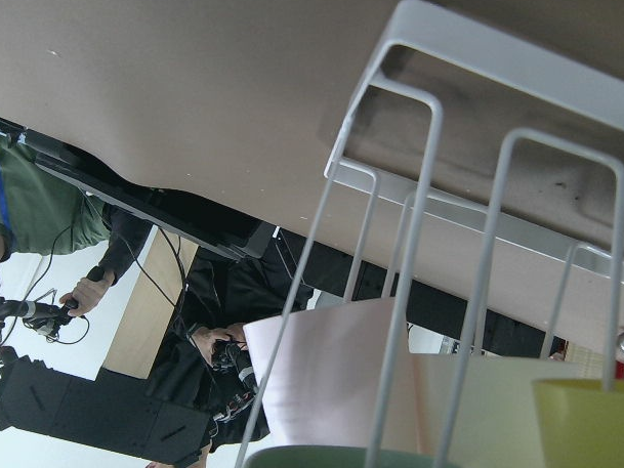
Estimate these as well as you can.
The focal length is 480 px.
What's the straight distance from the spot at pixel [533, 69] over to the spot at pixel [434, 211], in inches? 5.4 inches
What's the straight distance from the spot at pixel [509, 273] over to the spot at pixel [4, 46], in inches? 14.8 inches
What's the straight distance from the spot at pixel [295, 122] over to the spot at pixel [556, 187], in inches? 4.9 inches
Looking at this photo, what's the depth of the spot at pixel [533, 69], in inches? 5.1 inches
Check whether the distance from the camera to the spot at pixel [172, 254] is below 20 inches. No
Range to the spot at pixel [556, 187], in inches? 8.4 inches
